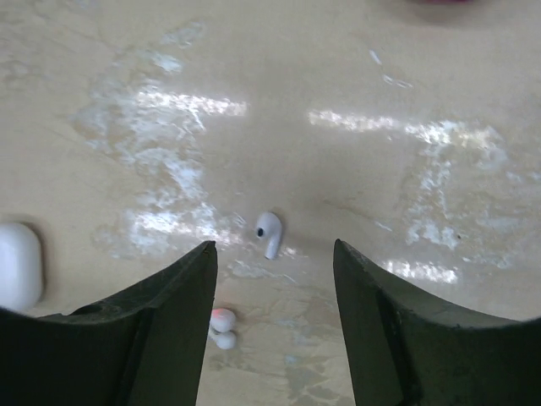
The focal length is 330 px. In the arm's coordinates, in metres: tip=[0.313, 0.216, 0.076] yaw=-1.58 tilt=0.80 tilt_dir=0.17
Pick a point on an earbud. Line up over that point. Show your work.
Earbud: pixel (269, 224)
Going straight down, the gripper lands at: (293, 226)
Offset right in the image: about -0.015 m
Offset up in the image: about 0.002 m
Image right, in the arm's axes = (cos(yaw), sin(yaw)) = (cos(-1.58), sin(-1.58)) = (-0.009, -1.000)
Image up, in the arm's axes = (-sin(yaw), cos(yaw)) = (1.000, -0.009)
Move = offset right * image right + offset up * image up = -0.015 * (-0.009, -1.000) + 0.002 * (1.000, -0.009) = (0.002, 0.015) m
New position = tip + move = (0.313, 0.216) + (0.002, 0.015) = (0.315, 0.231) m
Distance to move = sqrt(0.002^2 + 0.015^2) = 0.015 m
Lined up before moving (within 0.02 m)? 0.015 < 0.02, so yes
